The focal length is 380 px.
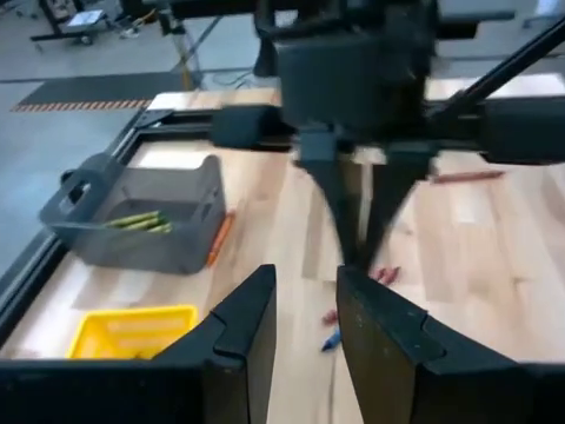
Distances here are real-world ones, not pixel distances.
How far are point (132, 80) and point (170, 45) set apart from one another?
0.646m

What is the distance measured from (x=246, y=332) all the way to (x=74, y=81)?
11.823ft

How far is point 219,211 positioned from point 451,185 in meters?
0.304

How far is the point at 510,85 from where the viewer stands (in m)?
0.651

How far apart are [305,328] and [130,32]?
4.154 meters

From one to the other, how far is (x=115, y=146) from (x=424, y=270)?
520 millimetres

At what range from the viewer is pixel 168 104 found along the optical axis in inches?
29.66

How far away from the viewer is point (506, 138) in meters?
0.168

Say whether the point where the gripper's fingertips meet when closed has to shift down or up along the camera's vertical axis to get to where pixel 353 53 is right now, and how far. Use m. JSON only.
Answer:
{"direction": "up", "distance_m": 0.081}

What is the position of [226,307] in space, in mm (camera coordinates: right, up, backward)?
(-11, -19, -76)

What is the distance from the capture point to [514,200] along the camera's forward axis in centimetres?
47.3

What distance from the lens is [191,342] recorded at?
62 mm

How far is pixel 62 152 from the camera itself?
2.310 m

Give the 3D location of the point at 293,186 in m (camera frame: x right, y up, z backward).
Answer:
(0.015, 0.036, -0.540)

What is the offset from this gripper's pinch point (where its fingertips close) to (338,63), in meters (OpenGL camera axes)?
(0.015, 0.078, -0.041)

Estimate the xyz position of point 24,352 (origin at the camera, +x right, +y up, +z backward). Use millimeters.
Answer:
(-277, -151, -396)

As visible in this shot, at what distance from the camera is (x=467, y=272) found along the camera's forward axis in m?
0.408

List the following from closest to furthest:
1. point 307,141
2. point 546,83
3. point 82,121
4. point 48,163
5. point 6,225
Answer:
point 307,141 → point 546,83 → point 6,225 → point 48,163 → point 82,121

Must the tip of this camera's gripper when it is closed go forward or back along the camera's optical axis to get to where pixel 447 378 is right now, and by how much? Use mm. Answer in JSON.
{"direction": "back", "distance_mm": 57}

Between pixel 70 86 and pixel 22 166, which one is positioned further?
pixel 70 86

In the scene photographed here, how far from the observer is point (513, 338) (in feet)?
1.153

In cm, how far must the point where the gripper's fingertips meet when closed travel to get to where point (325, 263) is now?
33.4

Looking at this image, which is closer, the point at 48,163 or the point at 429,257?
the point at 429,257

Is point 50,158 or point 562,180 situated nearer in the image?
point 562,180

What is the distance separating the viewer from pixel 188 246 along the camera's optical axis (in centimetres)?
41.5

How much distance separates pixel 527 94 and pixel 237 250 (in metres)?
0.536

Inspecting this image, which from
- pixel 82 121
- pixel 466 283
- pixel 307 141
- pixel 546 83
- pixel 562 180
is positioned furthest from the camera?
pixel 82 121
